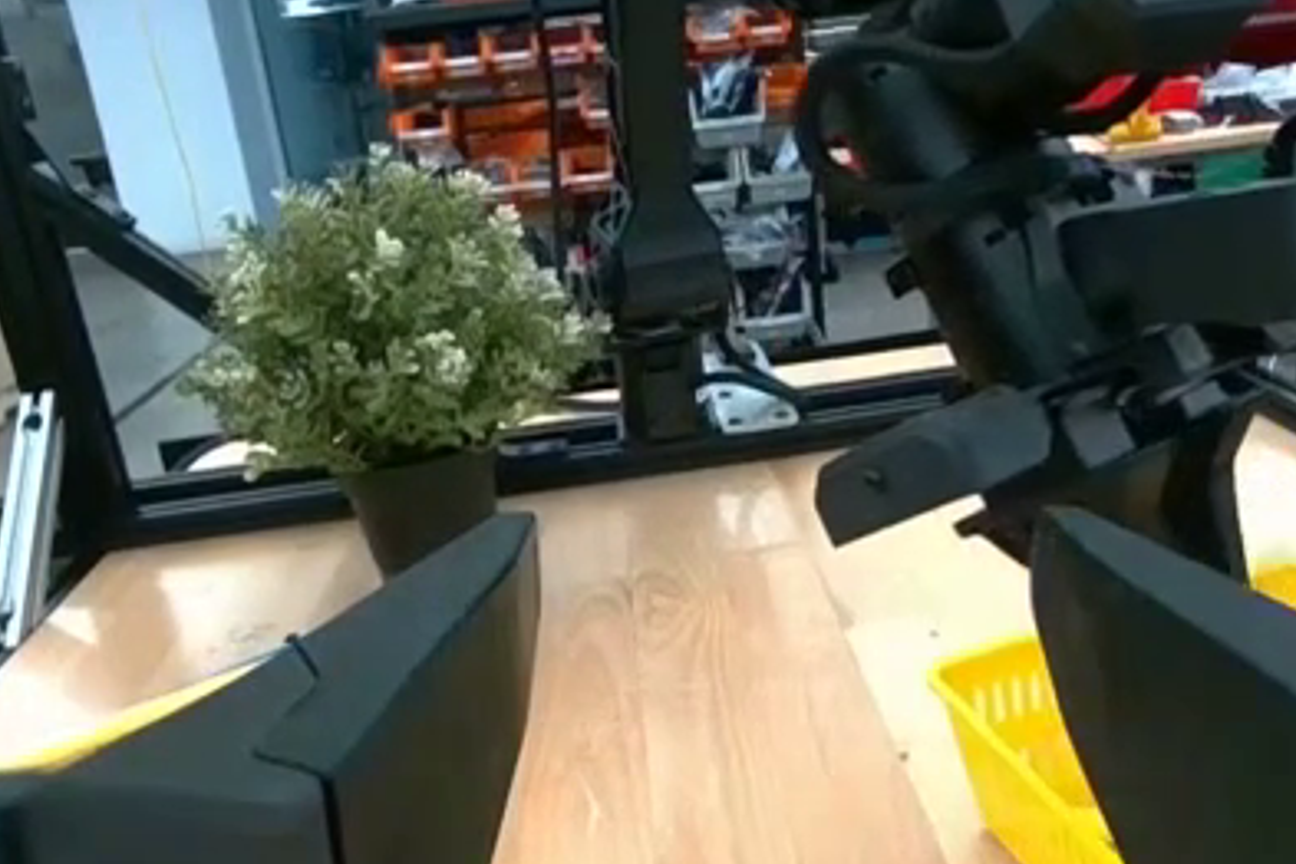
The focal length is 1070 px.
For the plant, is its width over 80 mm?
yep
